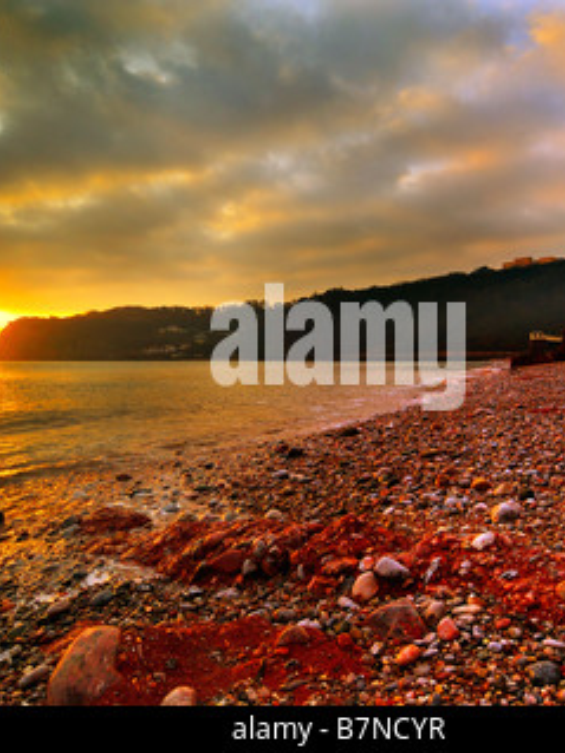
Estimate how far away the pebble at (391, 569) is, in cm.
347.7
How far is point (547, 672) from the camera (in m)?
2.184
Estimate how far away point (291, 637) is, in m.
2.834
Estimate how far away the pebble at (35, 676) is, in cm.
279.5
